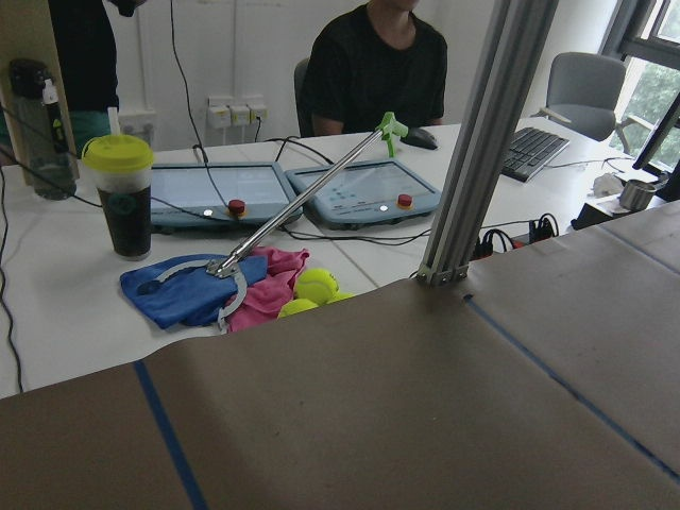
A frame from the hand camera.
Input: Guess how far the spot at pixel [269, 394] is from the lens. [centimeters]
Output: 47.1 centimeters
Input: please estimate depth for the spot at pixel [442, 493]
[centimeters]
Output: 41.1 centimeters
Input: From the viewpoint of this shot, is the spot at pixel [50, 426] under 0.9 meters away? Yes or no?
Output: yes
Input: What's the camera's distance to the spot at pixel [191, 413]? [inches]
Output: 17.4 inches
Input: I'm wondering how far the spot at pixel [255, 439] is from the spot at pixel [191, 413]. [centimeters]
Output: 6.3 centimeters
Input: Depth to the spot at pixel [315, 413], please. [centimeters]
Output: 46.1 centimeters
